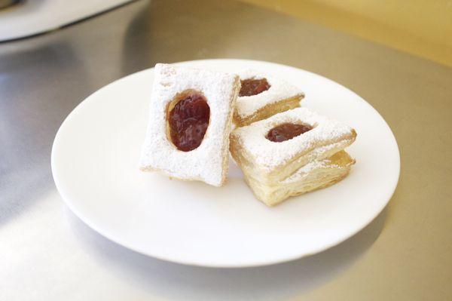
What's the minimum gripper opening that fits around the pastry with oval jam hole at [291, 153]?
0.050 m
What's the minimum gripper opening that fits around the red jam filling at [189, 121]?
0.025 m
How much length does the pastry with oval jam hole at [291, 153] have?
0.071 m
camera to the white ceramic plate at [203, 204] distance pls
0.447 m
